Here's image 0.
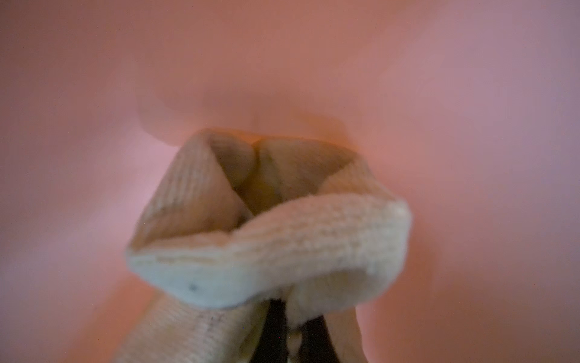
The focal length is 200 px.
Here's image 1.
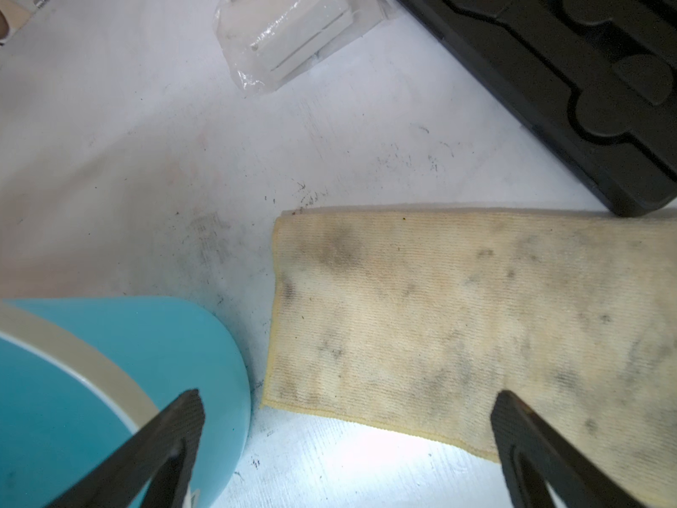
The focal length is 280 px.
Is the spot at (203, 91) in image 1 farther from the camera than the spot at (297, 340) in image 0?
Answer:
yes
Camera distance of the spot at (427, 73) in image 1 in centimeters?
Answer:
22.3cm
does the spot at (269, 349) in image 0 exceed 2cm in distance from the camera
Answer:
yes
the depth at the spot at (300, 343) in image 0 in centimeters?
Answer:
6.3cm
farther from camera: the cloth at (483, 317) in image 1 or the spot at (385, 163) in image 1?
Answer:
the spot at (385, 163) in image 1
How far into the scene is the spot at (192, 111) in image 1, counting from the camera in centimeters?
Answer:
29.0cm
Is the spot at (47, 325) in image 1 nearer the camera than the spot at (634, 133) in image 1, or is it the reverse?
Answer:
the spot at (47, 325) in image 1
